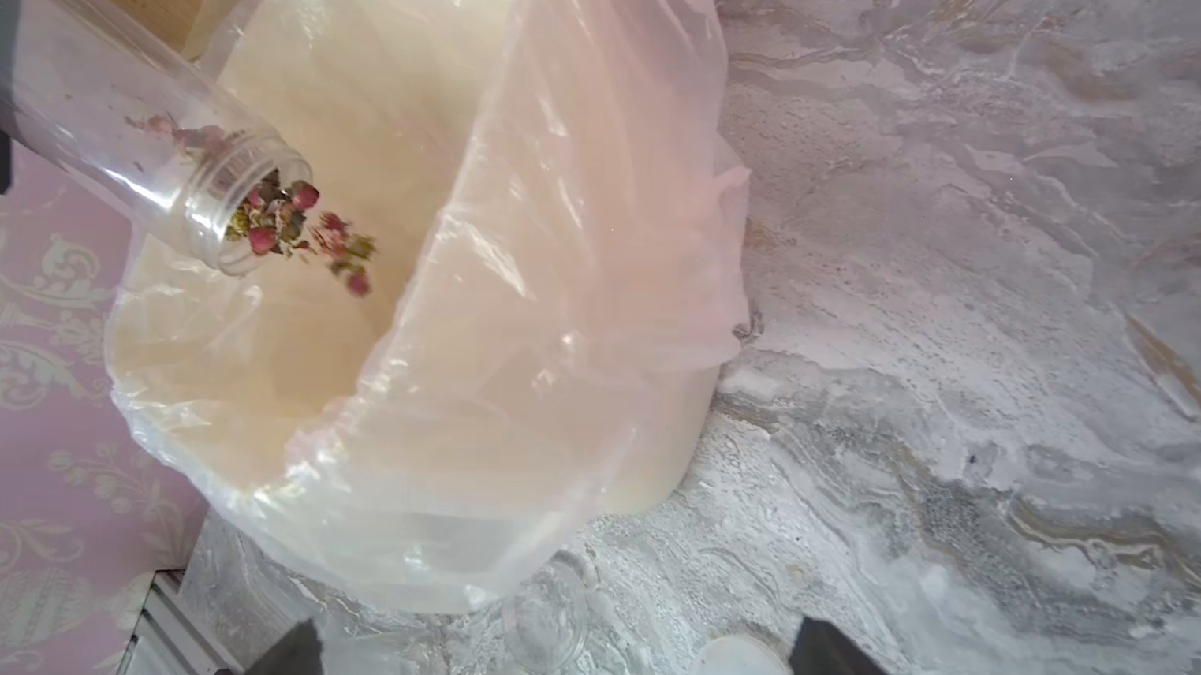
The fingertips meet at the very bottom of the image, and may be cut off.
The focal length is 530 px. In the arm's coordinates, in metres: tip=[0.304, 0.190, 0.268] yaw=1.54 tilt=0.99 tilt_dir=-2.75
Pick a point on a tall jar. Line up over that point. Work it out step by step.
Tall jar: pixel (67, 91)
Spot straight below the gripper: (794, 617)
Offset right in the picture ≈ -0.168 m
Offset up in the picture ≈ 0.161 m
Picture right, in the arm's axes = (cos(yaw), sin(yaw)) = (cos(1.54), sin(1.54)) = (0.031, 1.000)
Picture up, in the arm's axes = (-sin(yaw), cos(yaw)) = (-1.000, 0.031)
Move = offset right × picture right + offset up × picture up = -0.168 × (0.031, 1.000) + 0.161 × (-1.000, 0.031) = (-0.166, -0.163) m
New position = tip + move = (0.304, 0.190) + (-0.166, -0.163) = (0.138, 0.027) m
Distance to move = √((-0.166)² + (-0.163)²) = 0.233 m
Lined up before moving (within 0.02 m)? 0.233 ≥ 0.02, so no
